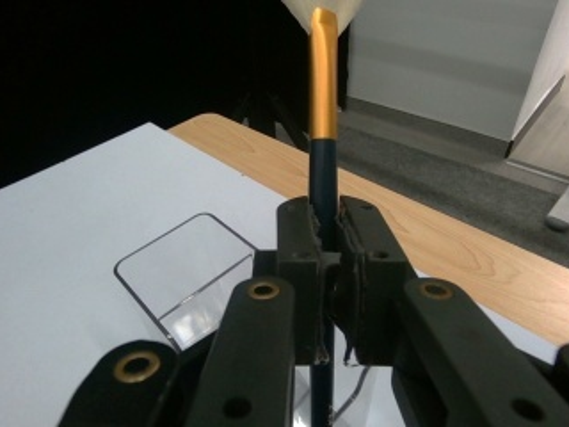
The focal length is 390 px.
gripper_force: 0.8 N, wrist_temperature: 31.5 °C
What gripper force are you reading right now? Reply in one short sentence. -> My gripper force reads 0.8 N.
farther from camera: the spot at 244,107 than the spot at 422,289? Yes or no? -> Yes
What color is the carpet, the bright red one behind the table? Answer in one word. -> Gray
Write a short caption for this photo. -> A black gripper holds a slim dark and gold tool upright above a table with clear containers.
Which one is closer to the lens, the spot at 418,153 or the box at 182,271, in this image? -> The box at 182,271
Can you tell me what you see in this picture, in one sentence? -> I see my black gripper fingers clamping a thin dark stick with a gold-colored section, with clear containers on a white surface, a wood-toned table edge and a gray floor beyond.
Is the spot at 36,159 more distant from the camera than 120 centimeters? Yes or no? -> No
